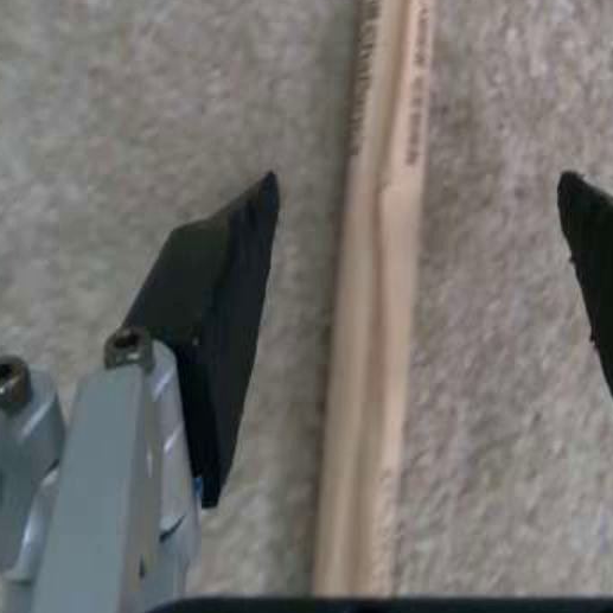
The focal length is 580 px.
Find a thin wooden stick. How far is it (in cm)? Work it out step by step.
Location: (385, 246)
Opposite edges: (345, 191), (423, 198)
Apparent size = sqrt((423 - 345)^2 + (198 - 191)^2) = 78 px
Real size ≈ 1.7 cm
Distance = focal length * real size / apparent size = 580 * 1.7 / 78 = 12.6 cm
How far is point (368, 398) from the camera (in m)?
0.115
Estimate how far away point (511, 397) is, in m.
0.129
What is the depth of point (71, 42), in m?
0.121
